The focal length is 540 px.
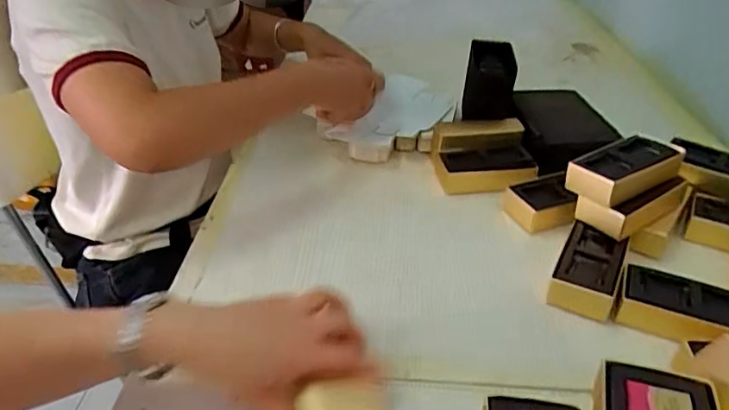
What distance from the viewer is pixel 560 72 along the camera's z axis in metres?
1.118

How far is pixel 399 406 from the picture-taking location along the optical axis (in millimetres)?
422

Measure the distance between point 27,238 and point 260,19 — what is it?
54.7 cm

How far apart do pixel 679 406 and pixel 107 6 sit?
0.636 m

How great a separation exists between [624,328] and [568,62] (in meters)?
0.748

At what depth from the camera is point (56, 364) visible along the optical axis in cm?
36.2

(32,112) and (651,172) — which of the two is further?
(32,112)

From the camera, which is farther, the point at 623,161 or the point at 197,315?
the point at 623,161

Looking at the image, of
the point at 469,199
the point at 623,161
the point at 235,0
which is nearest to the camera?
the point at 623,161

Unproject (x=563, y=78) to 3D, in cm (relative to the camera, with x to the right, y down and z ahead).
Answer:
(41.2, -26.1, 112.2)

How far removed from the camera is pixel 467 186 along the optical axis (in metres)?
0.676

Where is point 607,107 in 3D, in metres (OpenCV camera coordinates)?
(0.537, -0.215, 1.196)

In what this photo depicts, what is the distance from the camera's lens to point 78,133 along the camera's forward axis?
2.321 ft

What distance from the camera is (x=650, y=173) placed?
549 mm

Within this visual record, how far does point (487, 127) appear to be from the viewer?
0.707 metres

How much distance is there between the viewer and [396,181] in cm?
73.1

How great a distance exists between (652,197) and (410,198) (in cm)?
28.0

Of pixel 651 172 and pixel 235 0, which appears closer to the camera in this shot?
pixel 651 172

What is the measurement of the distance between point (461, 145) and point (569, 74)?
560mm

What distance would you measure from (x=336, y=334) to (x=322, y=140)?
1.315 ft

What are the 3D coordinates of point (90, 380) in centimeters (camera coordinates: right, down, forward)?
(-18.8, 12.0, 36.7)

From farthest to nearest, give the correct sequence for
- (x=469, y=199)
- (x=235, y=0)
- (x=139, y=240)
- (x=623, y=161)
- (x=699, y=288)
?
(x=235, y=0), (x=139, y=240), (x=469, y=199), (x=623, y=161), (x=699, y=288)

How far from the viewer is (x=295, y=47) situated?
988mm
